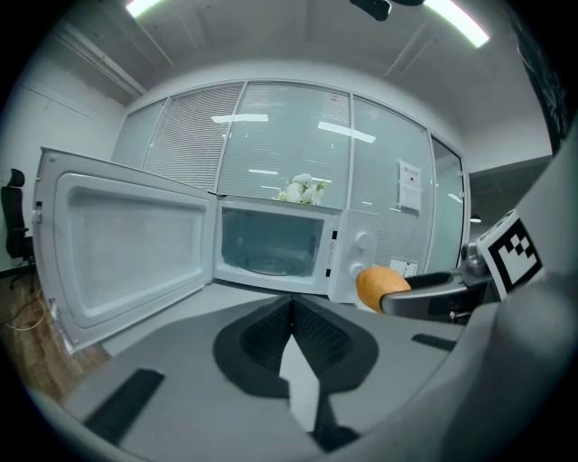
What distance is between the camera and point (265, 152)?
101.0 centimetres

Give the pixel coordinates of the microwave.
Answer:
(270,249)

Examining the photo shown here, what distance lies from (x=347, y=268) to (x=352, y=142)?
3.897 ft

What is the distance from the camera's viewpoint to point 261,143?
1.005 m

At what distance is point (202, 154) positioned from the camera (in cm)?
100.2

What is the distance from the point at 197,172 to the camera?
100.9 centimetres

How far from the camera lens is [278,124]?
99.9cm

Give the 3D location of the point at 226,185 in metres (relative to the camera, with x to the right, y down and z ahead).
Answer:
(-0.518, -0.365, 1.017)

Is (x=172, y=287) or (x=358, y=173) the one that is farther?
(x=358, y=173)

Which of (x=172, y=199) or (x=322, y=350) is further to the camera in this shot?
(x=172, y=199)

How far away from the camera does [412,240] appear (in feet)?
3.556

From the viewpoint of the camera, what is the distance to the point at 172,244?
0.221m

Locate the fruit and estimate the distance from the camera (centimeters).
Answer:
(382, 283), 15.0 centimeters

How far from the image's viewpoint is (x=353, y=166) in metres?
1.025

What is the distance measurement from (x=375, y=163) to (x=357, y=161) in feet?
0.617

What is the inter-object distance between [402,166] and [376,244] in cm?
132.3

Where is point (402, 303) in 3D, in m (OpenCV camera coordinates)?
(0.119, 0.078, 0.110)

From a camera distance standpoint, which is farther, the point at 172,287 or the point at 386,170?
the point at 386,170

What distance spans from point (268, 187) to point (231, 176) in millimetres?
324
